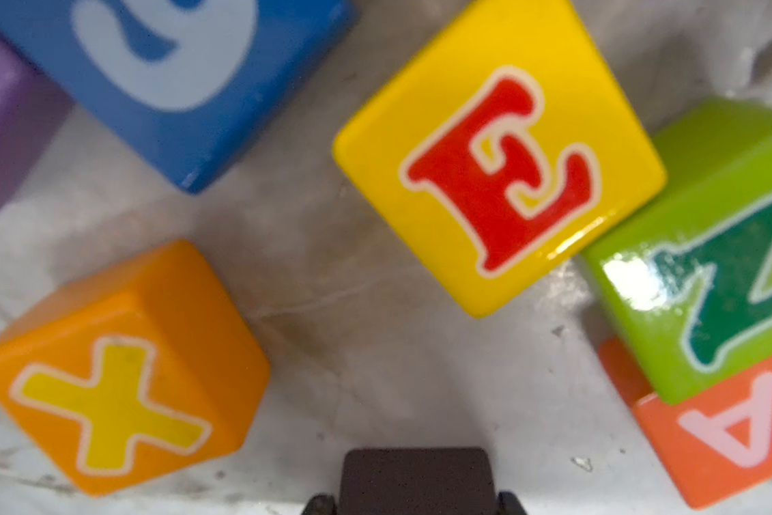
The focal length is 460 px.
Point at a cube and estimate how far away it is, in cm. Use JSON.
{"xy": [127, 372], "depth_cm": 6.2}
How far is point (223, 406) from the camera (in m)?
0.068
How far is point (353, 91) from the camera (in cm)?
6.6
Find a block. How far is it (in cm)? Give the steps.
Pixel: (500, 156)
Opposite edges: (391, 225), (605, 64)
Span in pixels = √((605 − 391)² + (225 − 64)²) = 268 px
True span ≈ 2.8 cm
Depth = focal length × true span ÷ span in pixels = 460 × 2.8 ÷ 268 = 4.8 cm
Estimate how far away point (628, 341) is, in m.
0.064
